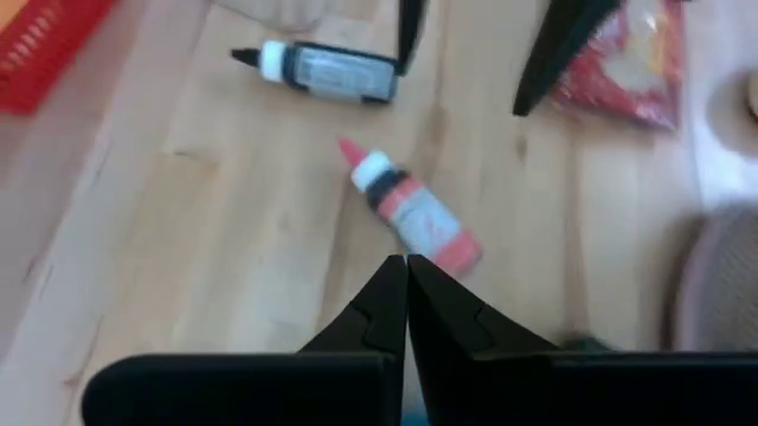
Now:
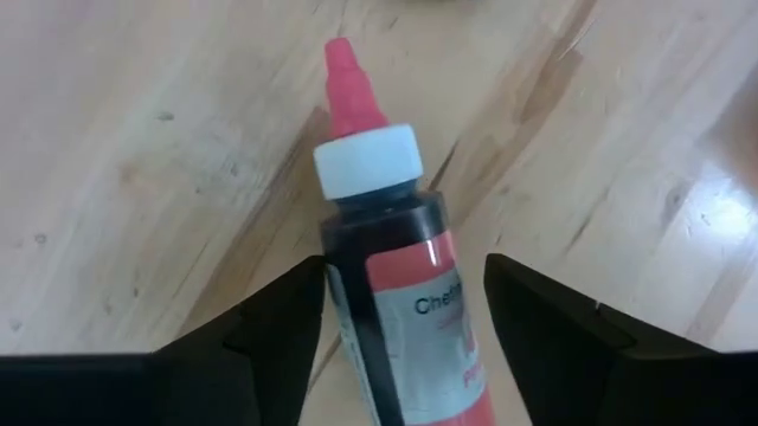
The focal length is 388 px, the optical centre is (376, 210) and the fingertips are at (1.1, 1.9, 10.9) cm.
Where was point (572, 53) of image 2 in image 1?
[443, 110]
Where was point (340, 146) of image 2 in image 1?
[361, 167]
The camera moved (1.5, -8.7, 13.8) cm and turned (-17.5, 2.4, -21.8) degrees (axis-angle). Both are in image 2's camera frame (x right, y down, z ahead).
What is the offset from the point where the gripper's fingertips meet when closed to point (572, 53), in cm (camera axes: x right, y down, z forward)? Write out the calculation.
Same point in image 1: (443, 110)
Lens distortion: small
Without the rotation = (443, 110) rotated by (17.5, -2.4, 21.8) degrees = (494, 8)
Disparity in x = 494 - 572 = -78 px
Pixels from centre = 494 - 376 = 118 px
Depth = (focal length × move right - pixels from centre × move ahead) / disparity = (388 × 1.5 - 118 × 13.8) / (-78) = (582 - 1628.4) / (-78) = -1046.4 / (-78) = 13.4 cm
Right of the camera = (x - centre x) × depth / focal length = (572 - 376) × 13.4 / 388 = 6.8 cm
Down from the camera = (y - centre y) × depth / focal length = (53 - 210) × 13.4 / 388 = -5.4 cm
From the fingertips = (right, down, depth) - fingertips = (6.8, -5.4, 13.4) - (1.1, 1.9, 10.9) = (5.7, -7.3, 2.5) cm
Between the fingers? no
